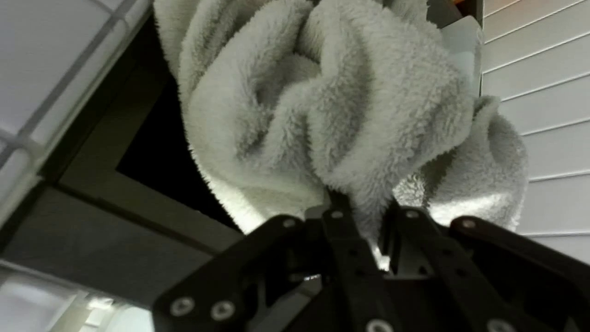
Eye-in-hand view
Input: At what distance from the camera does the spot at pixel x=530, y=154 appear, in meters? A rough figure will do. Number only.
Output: 0.43
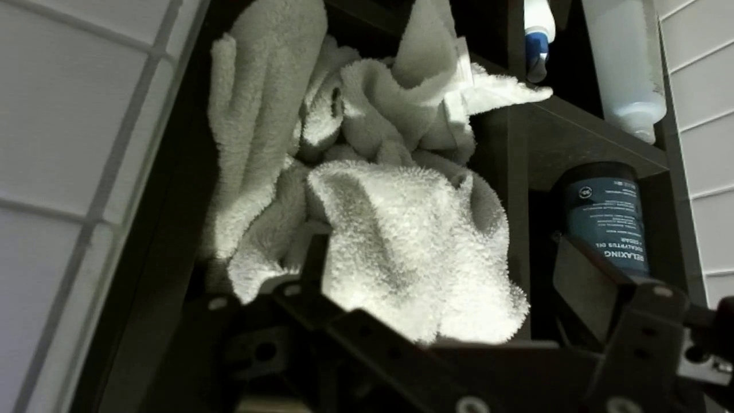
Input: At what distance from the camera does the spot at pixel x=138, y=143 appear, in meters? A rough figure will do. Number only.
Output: 0.16
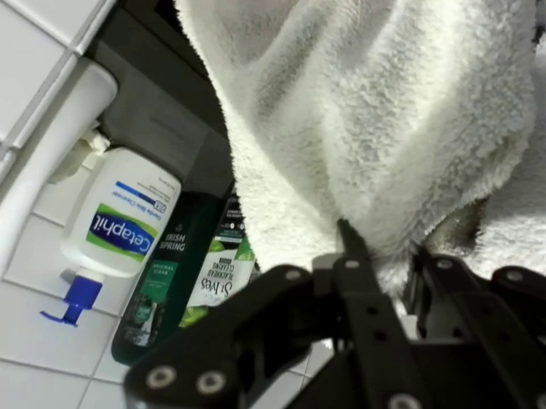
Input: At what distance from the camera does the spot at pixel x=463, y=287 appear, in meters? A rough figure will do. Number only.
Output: 0.11
